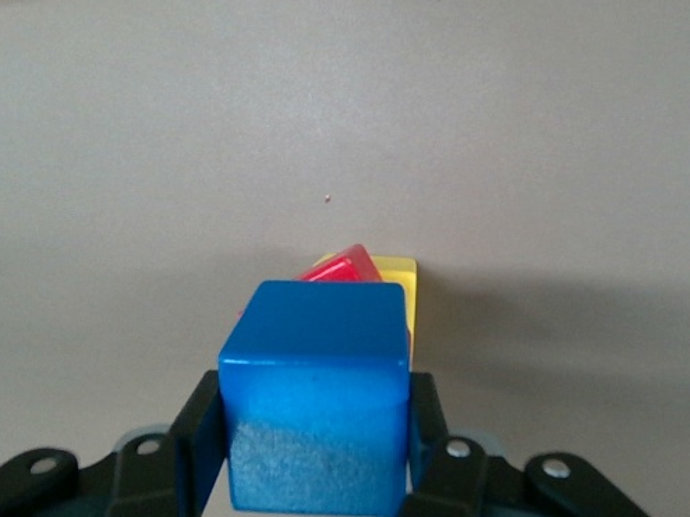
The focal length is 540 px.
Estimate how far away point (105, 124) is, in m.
0.309
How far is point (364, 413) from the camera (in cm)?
13.9
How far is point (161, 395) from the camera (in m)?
0.312
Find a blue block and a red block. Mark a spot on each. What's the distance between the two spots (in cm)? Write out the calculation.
Blue block: at (315, 393), depth: about 13.8 cm
Red block: at (340, 266), depth: about 20.2 cm
Gap across the image: about 2.6 cm
Depth gap = 20.2 - 13.8 = 6.4 cm
Straight-line distance = sqrt(gap across the image^2 + depth gap^2) = sqrt(2.6^2 + 6.4^2) = 6.9 cm
